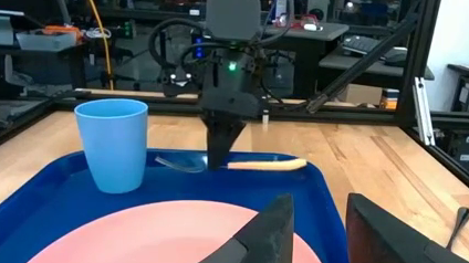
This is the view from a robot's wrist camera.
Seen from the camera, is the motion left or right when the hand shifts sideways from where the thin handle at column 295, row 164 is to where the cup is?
left
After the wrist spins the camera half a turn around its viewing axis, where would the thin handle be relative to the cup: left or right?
left
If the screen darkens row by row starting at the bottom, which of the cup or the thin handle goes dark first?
the thin handle
